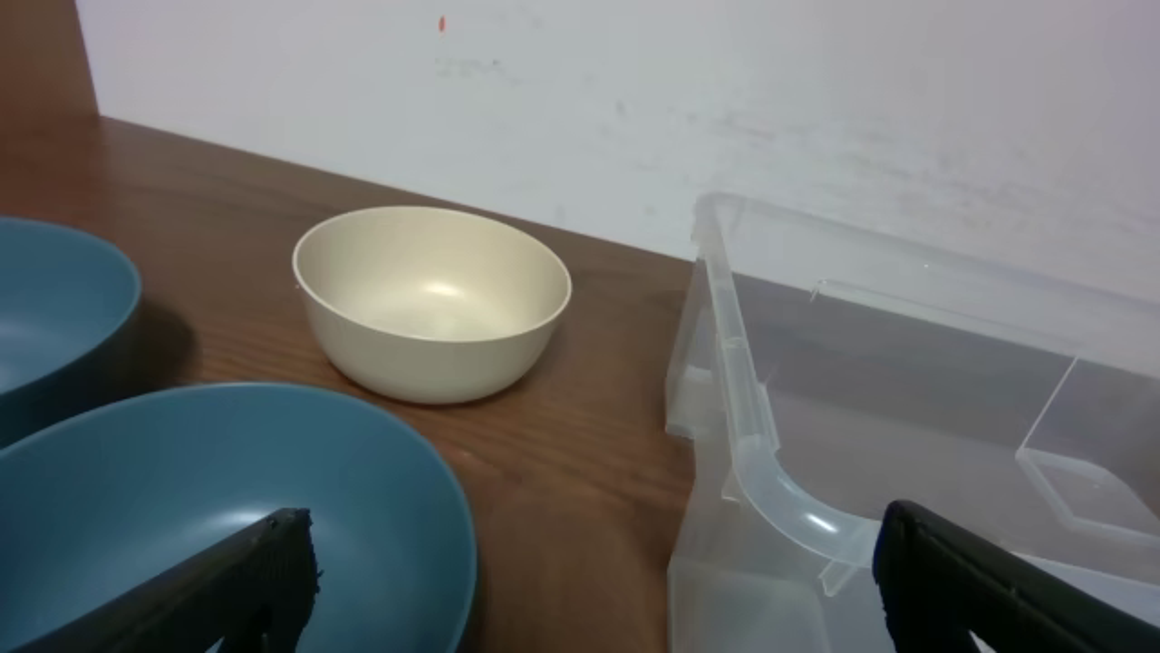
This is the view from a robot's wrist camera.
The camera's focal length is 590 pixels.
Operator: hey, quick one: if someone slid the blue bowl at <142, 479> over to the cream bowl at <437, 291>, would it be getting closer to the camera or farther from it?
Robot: Farther.
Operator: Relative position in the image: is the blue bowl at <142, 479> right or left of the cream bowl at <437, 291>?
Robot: Left.
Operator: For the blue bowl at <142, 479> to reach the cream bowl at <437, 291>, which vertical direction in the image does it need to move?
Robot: Up.
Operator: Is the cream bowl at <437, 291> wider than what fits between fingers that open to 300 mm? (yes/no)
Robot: No.
